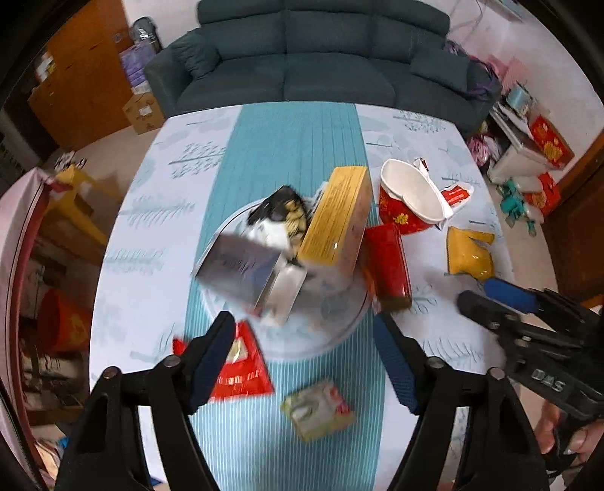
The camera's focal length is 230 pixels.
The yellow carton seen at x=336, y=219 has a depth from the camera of 218 millimetres.
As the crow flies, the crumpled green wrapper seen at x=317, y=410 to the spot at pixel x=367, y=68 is 1561 millimetres.
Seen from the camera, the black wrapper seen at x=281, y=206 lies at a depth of 228 millimetres.
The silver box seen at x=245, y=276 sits 216 millimetres from the camera.
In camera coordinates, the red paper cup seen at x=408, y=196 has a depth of 221 millimetres.
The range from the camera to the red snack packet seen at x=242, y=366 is 216 millimetres.
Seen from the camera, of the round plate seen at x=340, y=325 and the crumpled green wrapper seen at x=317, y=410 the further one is the round plate.
